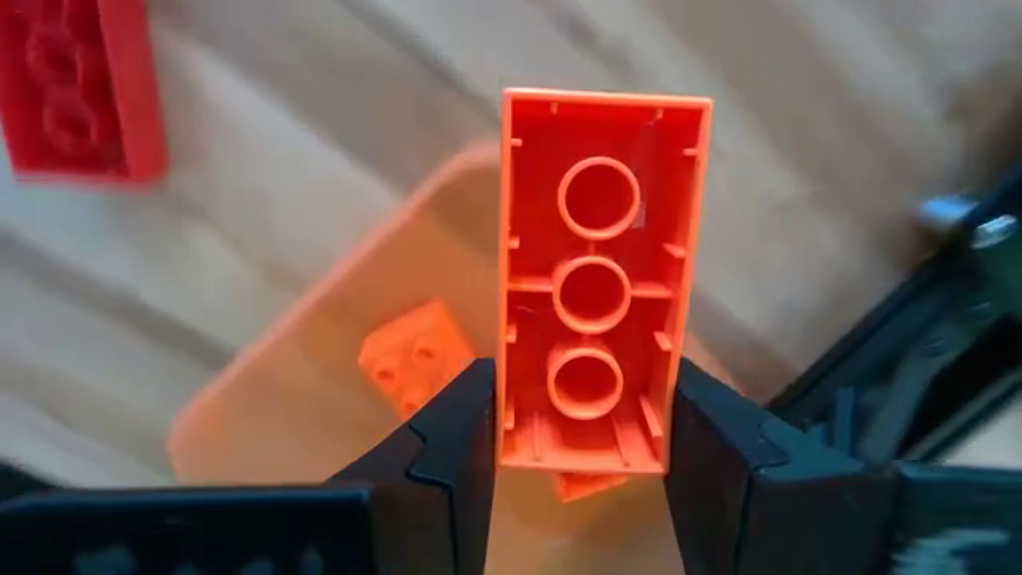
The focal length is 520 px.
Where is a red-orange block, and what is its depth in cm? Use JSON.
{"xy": [583, 288], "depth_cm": 8.9}
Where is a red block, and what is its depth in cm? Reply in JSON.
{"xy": [80, 96], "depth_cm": 13.9}
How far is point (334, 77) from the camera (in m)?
0.163
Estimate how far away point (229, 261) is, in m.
0.182
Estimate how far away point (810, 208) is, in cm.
19.9
